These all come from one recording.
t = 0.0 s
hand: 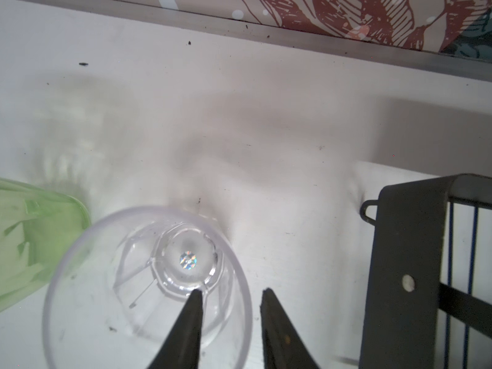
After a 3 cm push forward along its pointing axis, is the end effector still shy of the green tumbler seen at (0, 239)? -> no
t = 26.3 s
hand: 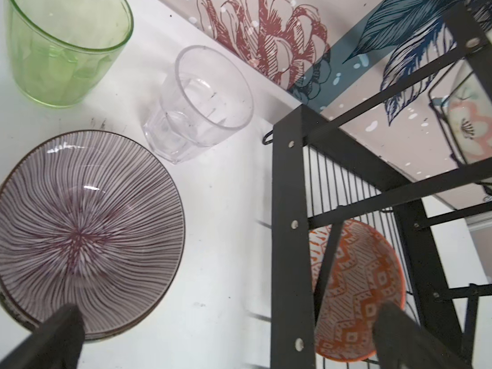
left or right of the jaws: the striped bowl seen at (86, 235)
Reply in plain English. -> Relative to the gripper, the striped bowl seen at (86, 235) is on the left.
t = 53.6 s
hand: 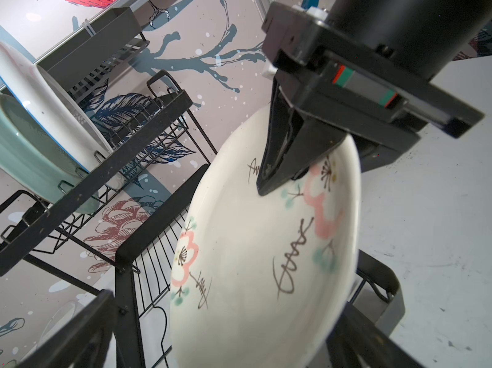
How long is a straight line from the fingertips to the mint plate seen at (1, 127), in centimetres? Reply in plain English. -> Measured from the fingertips, the mint plate seen at (1, 127) is 25.1 cm away.
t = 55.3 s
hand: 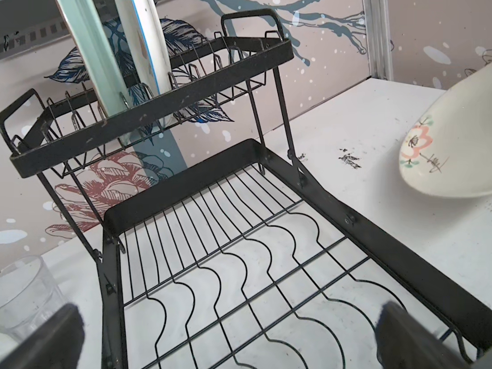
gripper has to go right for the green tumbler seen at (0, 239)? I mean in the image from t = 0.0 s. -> no
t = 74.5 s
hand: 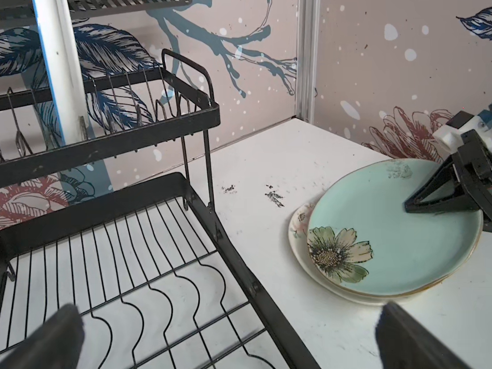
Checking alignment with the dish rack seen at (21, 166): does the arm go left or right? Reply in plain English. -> To bring the tool in line with the dish rack seen at (21, 166), nudge it left.
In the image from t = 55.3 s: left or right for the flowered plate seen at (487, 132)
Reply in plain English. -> The lateral correction needed for the flowered plate seen at (487, 132) is to the right.
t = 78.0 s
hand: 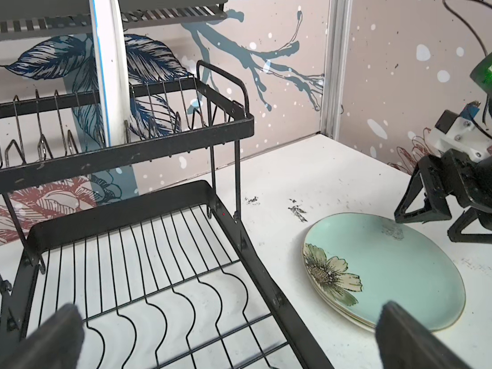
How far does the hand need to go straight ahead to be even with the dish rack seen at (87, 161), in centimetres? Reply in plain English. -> For the fingertips to be even with the dish rack seen at (87, 161), the arm must advance 15.0 cm.
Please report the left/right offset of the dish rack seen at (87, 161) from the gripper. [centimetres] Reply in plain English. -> The TCP must translate sideways to align with the dish rack seen at (87, 161), by 10.9 cm left.
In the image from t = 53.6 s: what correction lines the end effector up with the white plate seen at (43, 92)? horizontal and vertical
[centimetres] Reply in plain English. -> The planar move that aligns the end effector with the white plate seen at (43, 92) is 16.6 cm left and 6.8 cm up.
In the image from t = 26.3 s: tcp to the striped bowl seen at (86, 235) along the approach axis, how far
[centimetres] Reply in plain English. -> The striped bowl seen at (86, 235) lies ahead of the gripper tips, along the gripper axis, by 10.6 cm.
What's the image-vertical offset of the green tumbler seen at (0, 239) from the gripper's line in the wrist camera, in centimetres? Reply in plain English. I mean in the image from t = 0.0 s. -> In the end effector frame, the vertical misalignment between the approach axis and the green tumbler seen at (0, 239) is 1.9 cm up.
